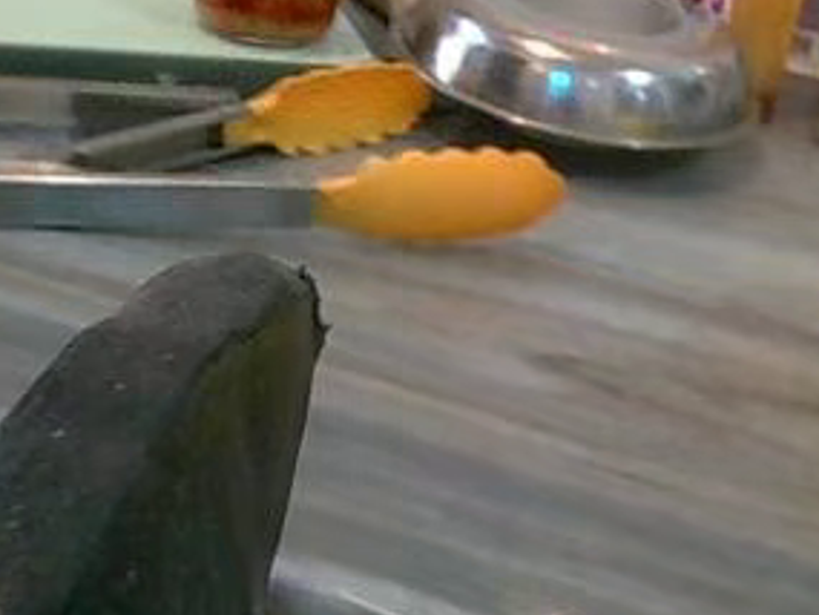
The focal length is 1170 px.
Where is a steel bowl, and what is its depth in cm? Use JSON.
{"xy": [558, 47], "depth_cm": 49.7}
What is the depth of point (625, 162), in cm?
53.5
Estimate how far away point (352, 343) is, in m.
0.345
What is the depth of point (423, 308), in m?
0.371
